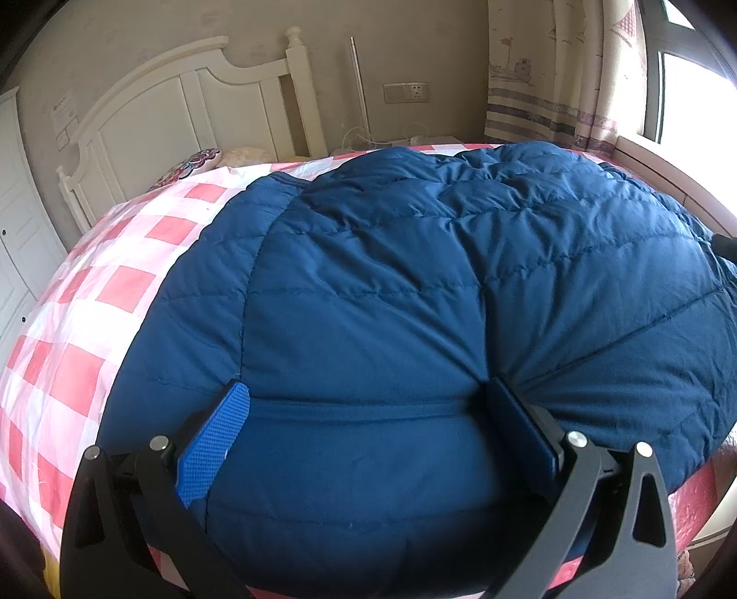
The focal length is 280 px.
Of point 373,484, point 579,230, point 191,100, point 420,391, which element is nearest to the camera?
point 373,484

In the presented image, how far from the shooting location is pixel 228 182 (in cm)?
40.7

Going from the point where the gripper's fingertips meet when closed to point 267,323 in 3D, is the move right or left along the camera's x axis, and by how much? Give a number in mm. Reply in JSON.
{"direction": "left", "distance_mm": 43}

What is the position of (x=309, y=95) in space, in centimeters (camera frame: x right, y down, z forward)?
(-21.5, -77.5, 83.9)

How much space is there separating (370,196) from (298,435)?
0.441 feet

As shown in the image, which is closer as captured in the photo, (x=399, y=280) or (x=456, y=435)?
(x=456, y=435)

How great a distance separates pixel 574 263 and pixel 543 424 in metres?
0.084

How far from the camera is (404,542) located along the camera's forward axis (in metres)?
0.062

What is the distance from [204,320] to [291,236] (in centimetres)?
6.6

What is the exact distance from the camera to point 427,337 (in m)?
0.108

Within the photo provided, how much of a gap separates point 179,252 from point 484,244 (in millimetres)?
316

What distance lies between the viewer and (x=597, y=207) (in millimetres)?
136

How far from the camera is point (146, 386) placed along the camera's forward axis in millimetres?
100

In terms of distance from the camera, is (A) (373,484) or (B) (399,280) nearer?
(A) (373,484)

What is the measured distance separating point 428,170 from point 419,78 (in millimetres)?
1031

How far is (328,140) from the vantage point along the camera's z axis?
39.51 inches

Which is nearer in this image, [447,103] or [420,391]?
[420,391]

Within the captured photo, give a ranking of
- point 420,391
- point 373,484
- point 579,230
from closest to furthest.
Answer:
point 373,484 < point 420,391 < point 579,230

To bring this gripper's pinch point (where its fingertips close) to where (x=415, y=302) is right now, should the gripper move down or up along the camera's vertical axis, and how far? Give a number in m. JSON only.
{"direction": "up", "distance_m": 0.035}

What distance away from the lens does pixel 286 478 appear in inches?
3.17

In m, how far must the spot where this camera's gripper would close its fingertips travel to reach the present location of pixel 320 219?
0.093

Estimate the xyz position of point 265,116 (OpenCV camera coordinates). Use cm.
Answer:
(-39.7, -72.4, 88.0)

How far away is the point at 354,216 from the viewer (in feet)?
0.504

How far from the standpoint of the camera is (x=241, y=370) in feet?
0.353

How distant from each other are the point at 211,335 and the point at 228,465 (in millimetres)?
59

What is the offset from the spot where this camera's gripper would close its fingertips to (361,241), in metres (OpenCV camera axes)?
(-0.003, -0.066, 0.010)

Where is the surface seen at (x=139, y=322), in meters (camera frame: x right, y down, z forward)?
(-0.213, 0.018, 0.204)
